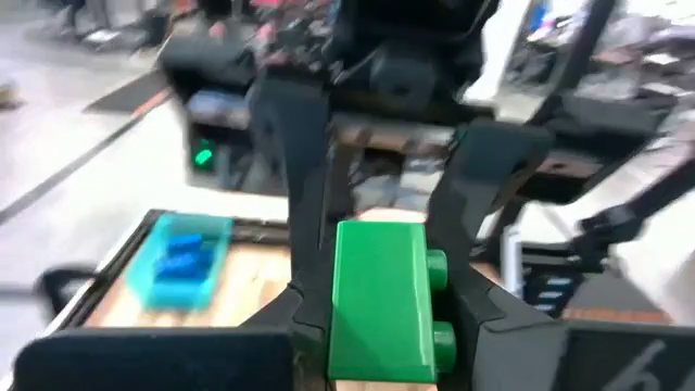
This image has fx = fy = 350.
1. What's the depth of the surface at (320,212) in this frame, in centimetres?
Roughly 11.9 cm.
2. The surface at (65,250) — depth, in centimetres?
I'd say 179.4 cm.
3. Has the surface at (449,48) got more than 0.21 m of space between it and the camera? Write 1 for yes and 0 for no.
0
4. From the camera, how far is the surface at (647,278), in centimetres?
221.8 cm or so.
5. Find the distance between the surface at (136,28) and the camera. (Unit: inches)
Roughly 200.9 in.
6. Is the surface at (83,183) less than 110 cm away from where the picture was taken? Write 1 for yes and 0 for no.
0
